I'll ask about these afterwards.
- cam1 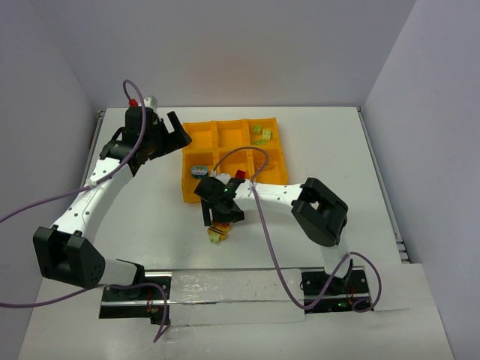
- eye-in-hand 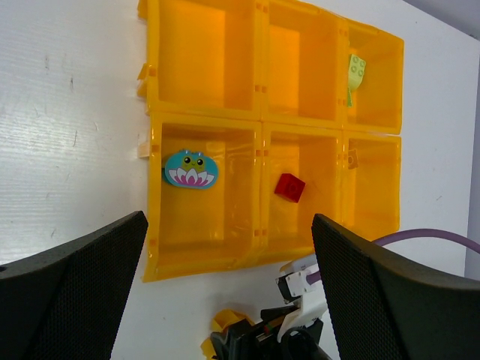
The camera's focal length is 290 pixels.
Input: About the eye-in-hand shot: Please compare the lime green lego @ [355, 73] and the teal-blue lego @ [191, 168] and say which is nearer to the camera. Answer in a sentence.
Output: The teal-blue lego sits closer.
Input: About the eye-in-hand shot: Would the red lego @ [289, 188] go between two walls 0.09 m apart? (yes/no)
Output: Yes
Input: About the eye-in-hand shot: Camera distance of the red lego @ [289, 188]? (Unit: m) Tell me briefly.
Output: Roughly 0.407 m from the viewpoint.
